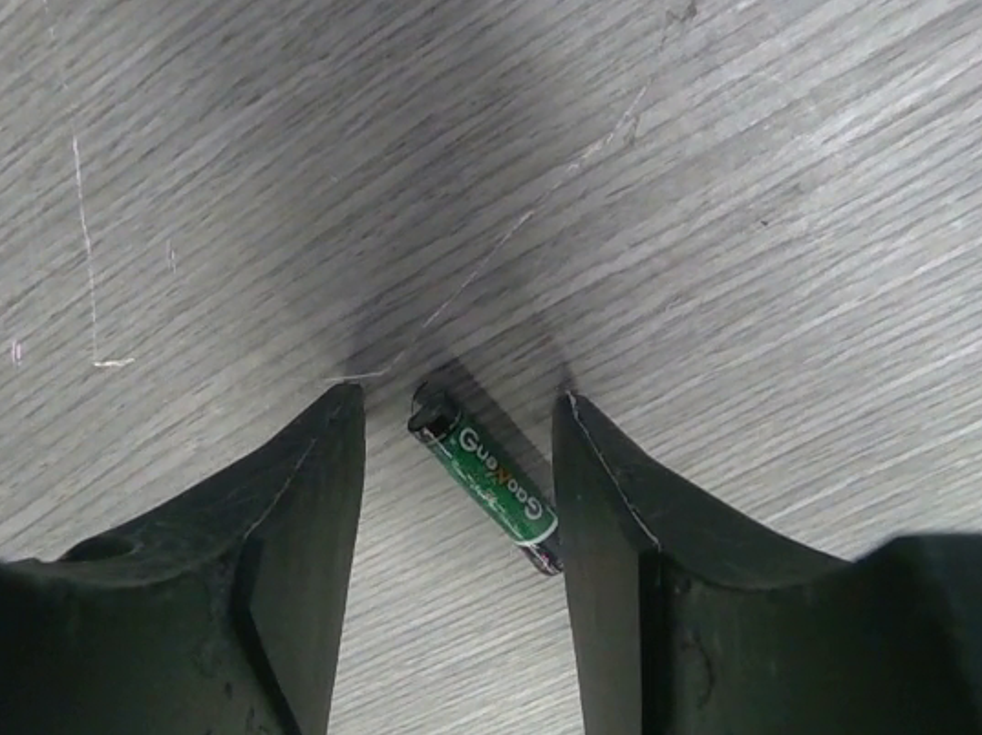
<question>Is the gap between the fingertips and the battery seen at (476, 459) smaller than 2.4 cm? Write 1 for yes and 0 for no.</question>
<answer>1</answer>
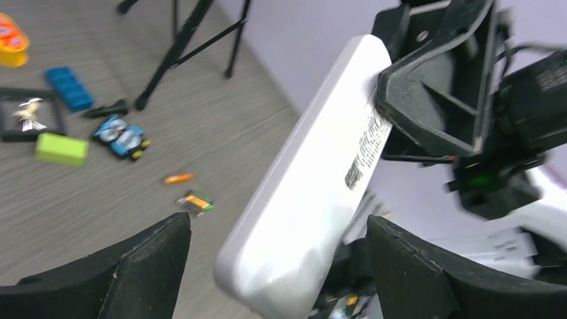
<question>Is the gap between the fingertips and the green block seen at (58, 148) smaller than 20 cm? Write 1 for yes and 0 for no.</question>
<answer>0</answer>
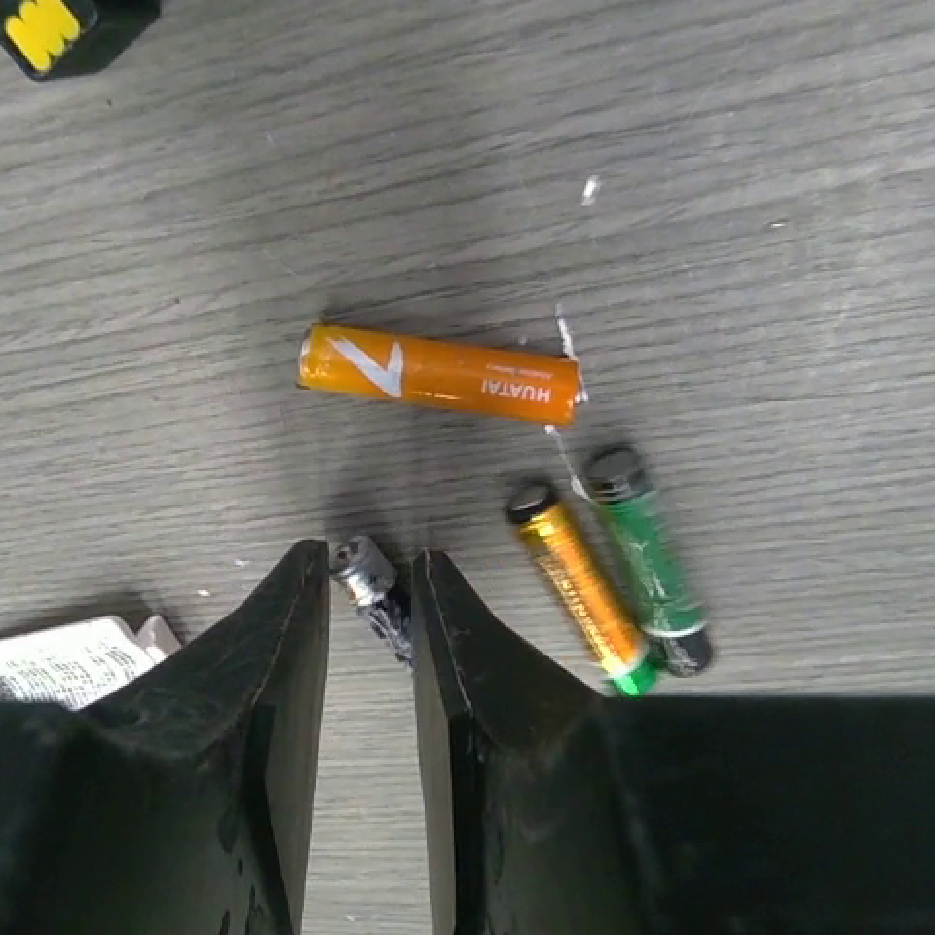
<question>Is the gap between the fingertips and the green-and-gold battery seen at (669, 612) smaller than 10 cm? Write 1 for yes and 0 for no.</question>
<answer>1</answer>
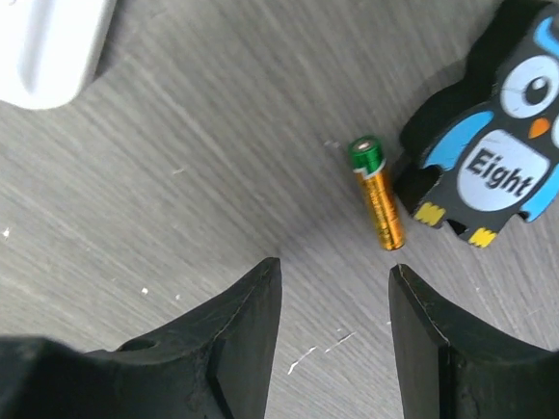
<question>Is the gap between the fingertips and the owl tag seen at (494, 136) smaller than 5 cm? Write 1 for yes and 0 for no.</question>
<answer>0</answer>
